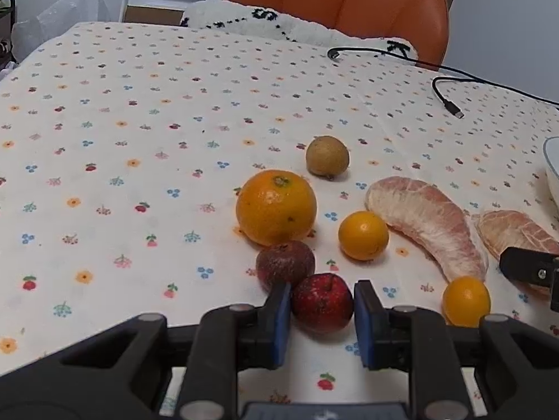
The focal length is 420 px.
Moving straight from the camera at a steady speed, which of the brown fruit at <327, 154> or the small red fruit at <321, 301> would be reached sooner?
Answer: The small red fruit.
Reading the picture as a north-up map, is the brown fruit at <327, 154> further north than the small red fruit at <321, 301>?
Answer: Yes.
Should the photographer's focus distance for the brown fruit at <327, 154> be set farther or nearer compared with that for the darker red fruit at <286, 263>?
Answer: Farther.
